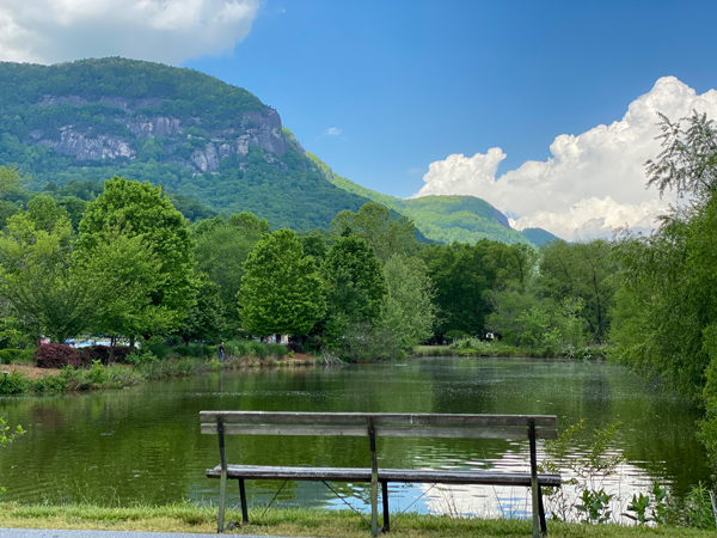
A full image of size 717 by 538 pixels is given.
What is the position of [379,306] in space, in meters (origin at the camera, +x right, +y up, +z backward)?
(2.06, -3.71, -65.81)

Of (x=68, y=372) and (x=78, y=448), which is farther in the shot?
(x=68, y=372)

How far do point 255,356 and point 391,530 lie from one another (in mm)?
46482

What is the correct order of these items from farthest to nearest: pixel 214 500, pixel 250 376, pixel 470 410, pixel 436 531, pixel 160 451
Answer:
pixel 250 376 → pixel 470 410 → pixel 160 451 → pixel 214 500 → pixel 436 531

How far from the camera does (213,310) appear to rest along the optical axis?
4953 cm

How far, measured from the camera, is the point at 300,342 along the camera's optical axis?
61.3 m

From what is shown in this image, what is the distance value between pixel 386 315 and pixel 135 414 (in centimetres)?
4521

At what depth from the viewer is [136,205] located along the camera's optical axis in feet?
142

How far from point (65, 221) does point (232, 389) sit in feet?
157

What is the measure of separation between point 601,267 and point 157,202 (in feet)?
173

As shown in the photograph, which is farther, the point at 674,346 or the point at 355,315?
the point at 355,315

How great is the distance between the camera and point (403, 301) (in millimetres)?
73188

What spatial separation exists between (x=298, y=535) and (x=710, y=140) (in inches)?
615

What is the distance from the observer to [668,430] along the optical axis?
1916 cm

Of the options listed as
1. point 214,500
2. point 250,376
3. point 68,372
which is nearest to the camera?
point 214,500

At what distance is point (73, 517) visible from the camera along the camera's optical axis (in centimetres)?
686

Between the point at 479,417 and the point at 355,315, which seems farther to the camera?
the point at 355,315

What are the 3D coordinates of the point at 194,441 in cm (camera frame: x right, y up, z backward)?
(-410, -430, -1664)

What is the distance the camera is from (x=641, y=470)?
45.2ft

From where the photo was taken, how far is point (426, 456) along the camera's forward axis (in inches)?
599

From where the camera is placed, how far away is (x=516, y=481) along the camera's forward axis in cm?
645

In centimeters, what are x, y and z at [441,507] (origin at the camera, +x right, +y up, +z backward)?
(123, -352, -987)

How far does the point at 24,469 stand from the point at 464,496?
8.51 metres
